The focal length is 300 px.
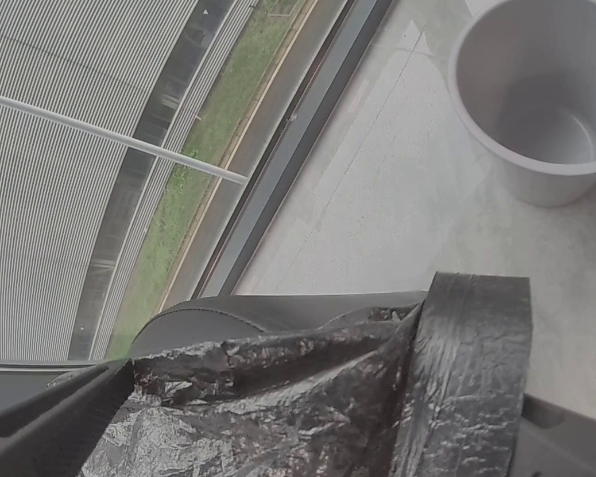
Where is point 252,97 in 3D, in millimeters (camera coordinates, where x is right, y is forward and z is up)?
(-97, 606, 308)

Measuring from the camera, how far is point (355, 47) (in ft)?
2.029

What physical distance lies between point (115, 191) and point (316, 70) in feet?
1.765

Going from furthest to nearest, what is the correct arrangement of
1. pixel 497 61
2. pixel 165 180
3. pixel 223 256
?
pixel 223 256 > pixel 165 180 > pixel 497 61

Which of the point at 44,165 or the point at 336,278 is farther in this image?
the point at 336,278

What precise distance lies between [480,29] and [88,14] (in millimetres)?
562

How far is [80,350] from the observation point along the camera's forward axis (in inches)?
24.85

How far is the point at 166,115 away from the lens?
0.509 m

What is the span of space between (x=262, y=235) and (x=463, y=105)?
21.52 inches

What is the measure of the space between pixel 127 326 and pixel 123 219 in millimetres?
316

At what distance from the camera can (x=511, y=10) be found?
0.789 ft

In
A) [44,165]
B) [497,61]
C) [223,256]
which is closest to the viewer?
[497,61]

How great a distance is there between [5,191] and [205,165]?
401mm

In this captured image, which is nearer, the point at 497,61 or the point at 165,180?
the point at 497,61

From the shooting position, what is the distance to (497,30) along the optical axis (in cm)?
26.4

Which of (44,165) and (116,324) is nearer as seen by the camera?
(44,165)

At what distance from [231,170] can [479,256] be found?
21.12 inches

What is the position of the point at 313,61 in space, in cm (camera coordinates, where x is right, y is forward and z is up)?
(4.3, 64.8, 42.6)

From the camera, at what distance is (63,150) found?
41.3 centimetres

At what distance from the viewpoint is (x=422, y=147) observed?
0.537 m

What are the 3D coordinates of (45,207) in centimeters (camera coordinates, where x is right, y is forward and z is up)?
(-46.5, 43.5, 4.9)

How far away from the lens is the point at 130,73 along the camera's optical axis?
424 mm

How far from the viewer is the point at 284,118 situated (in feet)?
2.242
